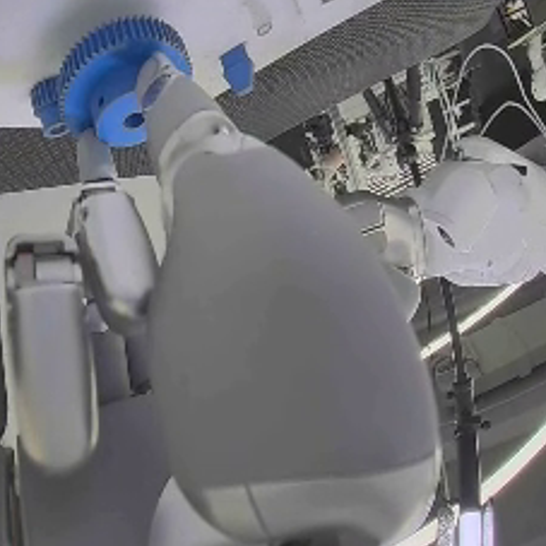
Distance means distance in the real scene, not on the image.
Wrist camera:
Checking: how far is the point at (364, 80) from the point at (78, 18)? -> 19.4 inches
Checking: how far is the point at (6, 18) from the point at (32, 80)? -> 1.8 inches
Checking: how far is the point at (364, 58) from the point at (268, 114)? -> 5.7 inches
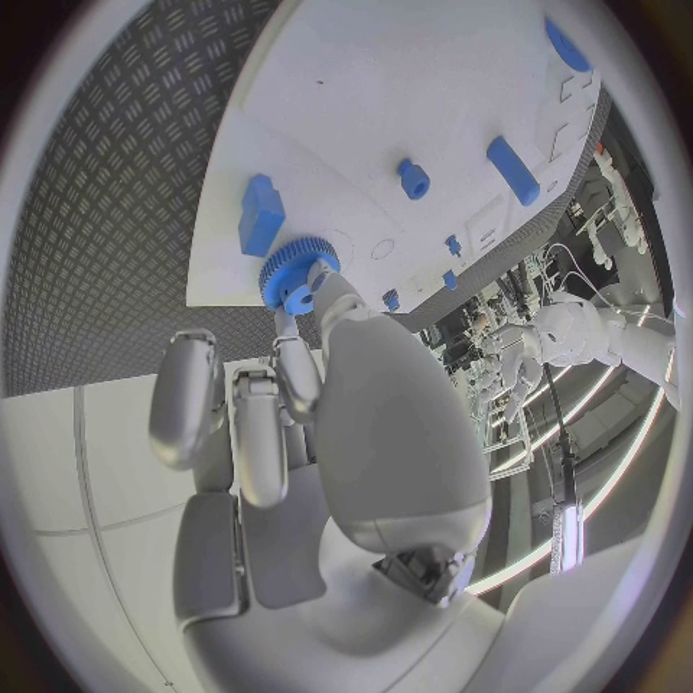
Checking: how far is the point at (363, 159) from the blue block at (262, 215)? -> 2.0 inches
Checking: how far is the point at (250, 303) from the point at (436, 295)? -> 14.8 inches
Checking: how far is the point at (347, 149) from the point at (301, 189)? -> 1.2 inches
